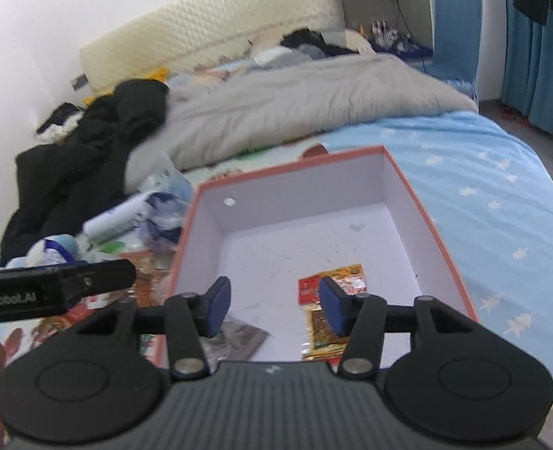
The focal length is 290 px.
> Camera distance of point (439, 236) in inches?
10
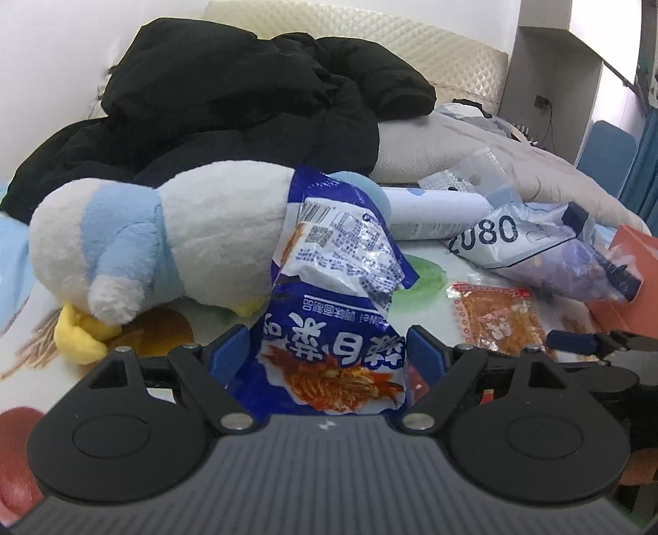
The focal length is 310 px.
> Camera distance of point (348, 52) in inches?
21
